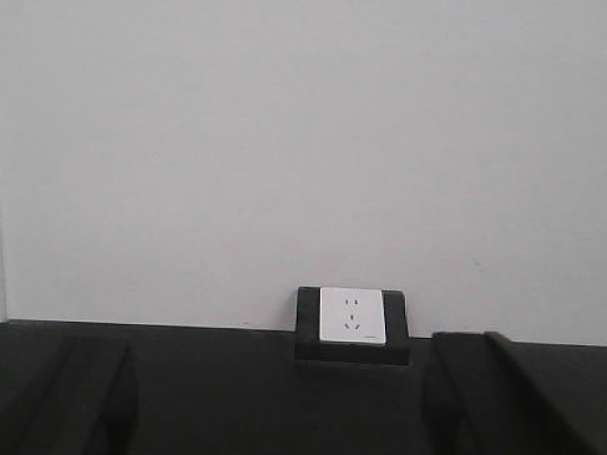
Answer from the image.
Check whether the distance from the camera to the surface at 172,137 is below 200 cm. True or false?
True.
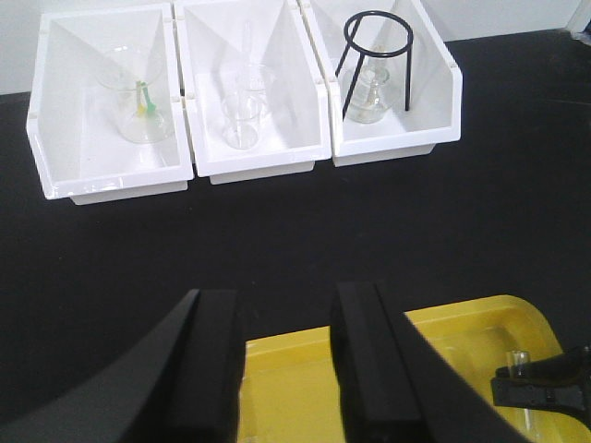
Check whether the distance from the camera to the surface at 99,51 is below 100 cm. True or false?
True.
